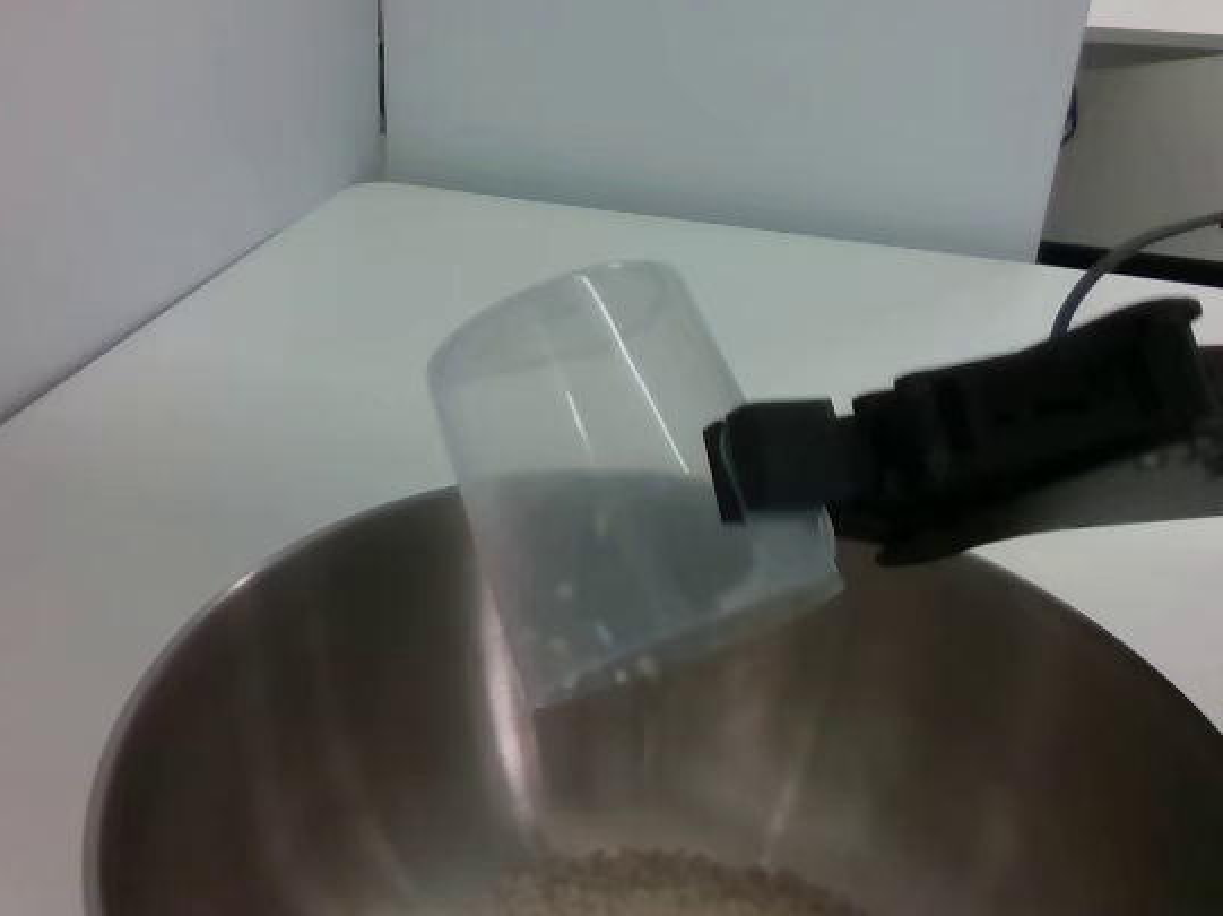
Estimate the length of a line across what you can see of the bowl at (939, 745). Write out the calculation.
Real span ≈ 21.2 cm
Edges: (129, 703), (1190, 703)
Span in pixels = 1190 − 129 = 1061 px
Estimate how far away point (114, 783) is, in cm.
24.9
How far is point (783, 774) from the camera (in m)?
0.353
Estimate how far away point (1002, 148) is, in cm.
74.6
